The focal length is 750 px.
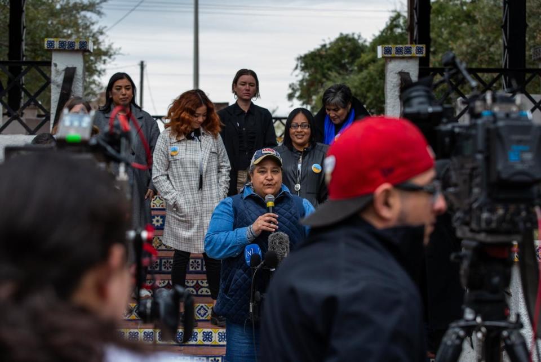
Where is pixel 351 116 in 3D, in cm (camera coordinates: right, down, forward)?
(76, -60, 700)

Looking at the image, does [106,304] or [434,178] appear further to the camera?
[434,178]

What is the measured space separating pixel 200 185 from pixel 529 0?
1608 cm

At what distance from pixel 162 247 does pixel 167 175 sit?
1.55 m

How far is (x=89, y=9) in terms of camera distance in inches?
980

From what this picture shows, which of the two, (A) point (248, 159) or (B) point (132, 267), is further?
(A) point (248, 159)

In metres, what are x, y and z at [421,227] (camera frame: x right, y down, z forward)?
(0.42, 0.13, 2.10)

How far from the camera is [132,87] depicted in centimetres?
696

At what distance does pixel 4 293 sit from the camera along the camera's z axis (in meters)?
1.20

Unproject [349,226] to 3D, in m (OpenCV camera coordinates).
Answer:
(0.22, 0.13, 2.07)

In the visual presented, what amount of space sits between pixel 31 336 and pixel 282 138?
10.3 metres

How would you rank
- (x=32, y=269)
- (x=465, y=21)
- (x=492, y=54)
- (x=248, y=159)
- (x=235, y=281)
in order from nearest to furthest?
(x=32, y=269) < (x=235, y=281) < (x=248, y=159) < (x=492, y=54) < (x=465, y=21)

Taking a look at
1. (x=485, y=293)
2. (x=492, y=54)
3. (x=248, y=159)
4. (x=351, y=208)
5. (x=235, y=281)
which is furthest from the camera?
(x=492, y=54)

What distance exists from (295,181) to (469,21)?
23.8m

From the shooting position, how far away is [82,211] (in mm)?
1250

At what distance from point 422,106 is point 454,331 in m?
0.82

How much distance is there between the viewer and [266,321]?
2.05 m

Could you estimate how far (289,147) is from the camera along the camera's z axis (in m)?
6.63

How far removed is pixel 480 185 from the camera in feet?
8.26

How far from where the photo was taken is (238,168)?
7.43 meters

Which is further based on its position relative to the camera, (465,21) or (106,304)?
(465,21)

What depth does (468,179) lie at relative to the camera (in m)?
2.59

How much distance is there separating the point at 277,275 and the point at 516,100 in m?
1.20
